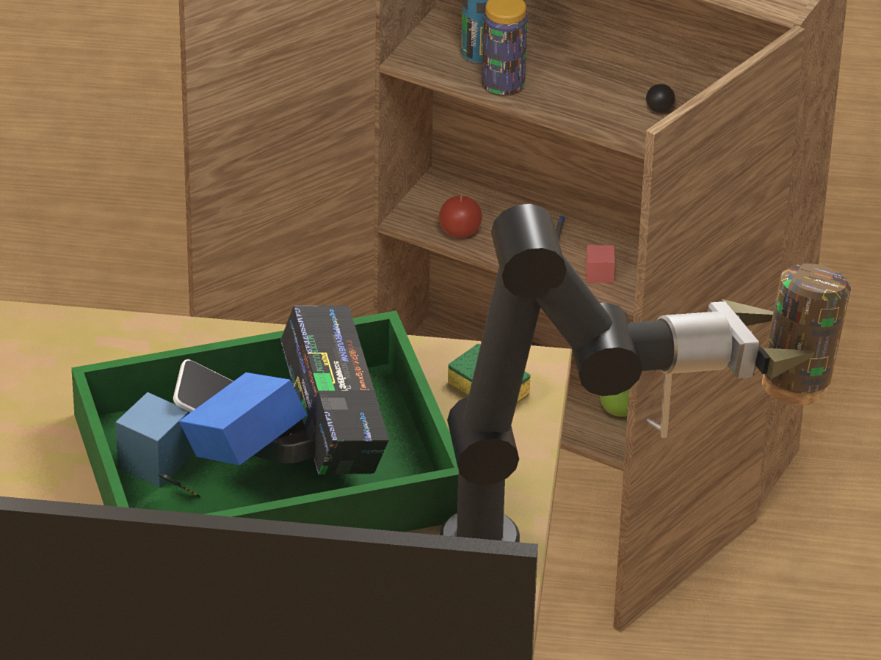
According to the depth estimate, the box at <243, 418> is 4.28 meters from the camera.
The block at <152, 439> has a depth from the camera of 4.34 meters.
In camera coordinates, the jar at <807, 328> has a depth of 4.12 meters.
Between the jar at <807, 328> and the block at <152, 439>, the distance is 0.78 meters.
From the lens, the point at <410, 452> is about 4.44 meters away.
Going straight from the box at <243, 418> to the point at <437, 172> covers 1.60 meters.
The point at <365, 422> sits 4.32 meters from the camera.
